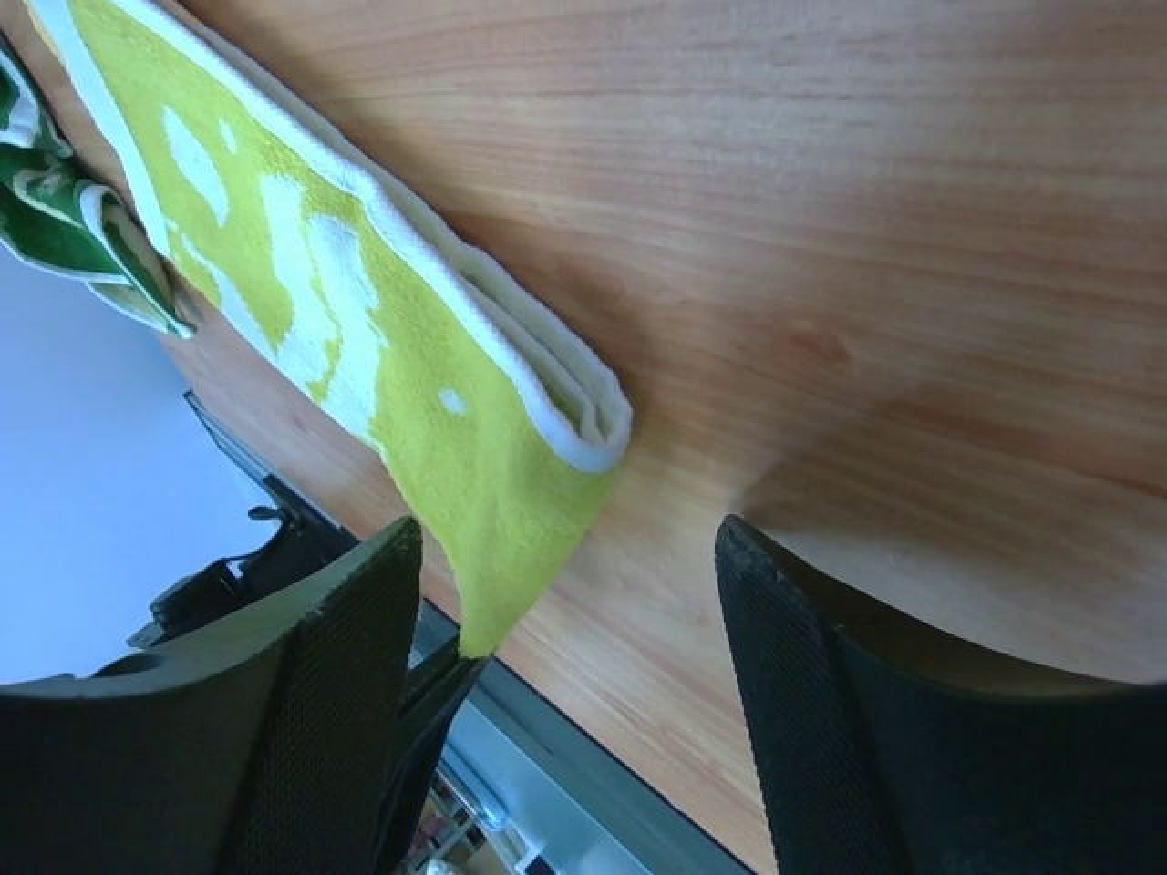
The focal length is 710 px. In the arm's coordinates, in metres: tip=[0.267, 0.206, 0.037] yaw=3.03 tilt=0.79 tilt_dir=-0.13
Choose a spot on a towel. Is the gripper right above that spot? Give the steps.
Towel: pixel (496, 420)
Going straight down, the gripper lands at: (606, 500)
Offset right in the picture ≈ -0.033 m
Offset up in the picture ≈ 0.003 m
Picture right, in the arm's axes = (cos(yaw), sin(yaw)) = (cos(3.03), sin(3.03)) = (-0.994, 0.111)
Picture up, in the arm's axes = (-sin(yaw), cos(yaw)) = (-0.111, -0.994)
Move = offset right × picture right + offset up × picture up = -0.033 × (-0.994, 0.111) + 0.003 × (-0.111, -0.994) = (0.032, -0.007) m
Goal = tip + move = (0.267, 0.206) + (0.032, -0.007) = (0.299, 0.199) m
Distance to move = √(0.032² + (-0.007)²) = 0.033 m
Lined up (within 0.02 m)? 0.033 ≥ 0.02, so no
